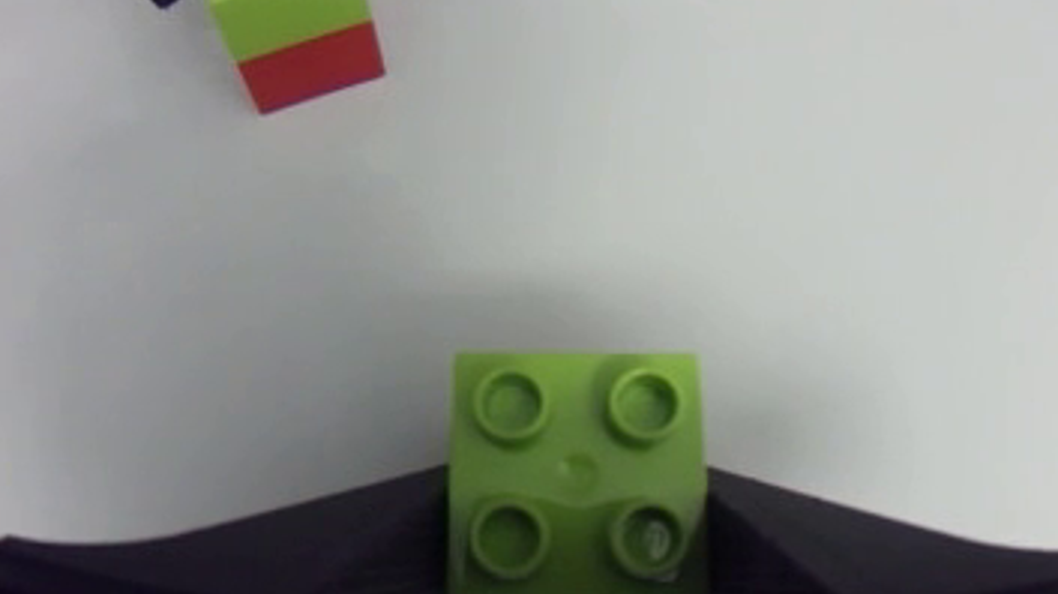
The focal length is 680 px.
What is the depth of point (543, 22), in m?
0.16
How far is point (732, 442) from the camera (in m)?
0.12
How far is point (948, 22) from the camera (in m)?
0.18
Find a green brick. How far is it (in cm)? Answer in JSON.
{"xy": [573, 508], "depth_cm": 8.0}
